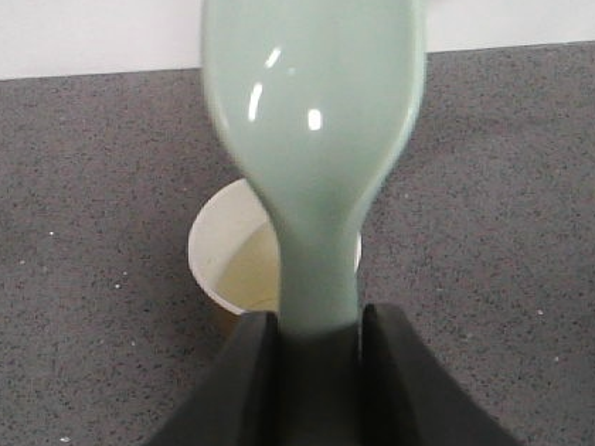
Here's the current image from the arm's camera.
How far back from the lens is pixel column 80, row 70? Reply in plain English. Answer: Its depth is about 58.3 centimeters.
How much distance separates the camera from pixel column 587, row 74? Reply in plain English. Answer: That's 59.3 centimeters.
From the camera, how far is pixel column 557, row 104? Reply in plain English. Answer: I'd estimate 57.5 centimeters.
What's the distance to pixel column 459, row 415 from the camera position? Reply in plain English. Answer: 8.5 centimeters from the camera.
Distance of pixel column 68, row 20 from the lens? Reply in plain English. Answer: That's 54.1 centimeters.
Can you estimate how far pixel column 459, row 415 is from pixel column 539, row 412? Reply in plain English. Answer: About 38.4 centimeters.
How much distance separates the camera from pixel column 539, row 412? Reply in plain English. Answer: 43.4 centimeters, roughly.
